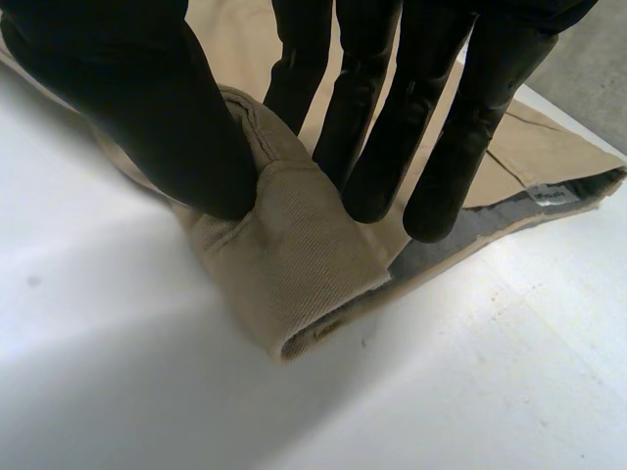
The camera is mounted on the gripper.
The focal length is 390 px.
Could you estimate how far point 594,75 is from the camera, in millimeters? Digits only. 577
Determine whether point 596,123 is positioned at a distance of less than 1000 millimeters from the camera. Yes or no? Yes.
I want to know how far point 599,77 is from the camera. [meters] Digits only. 0.573
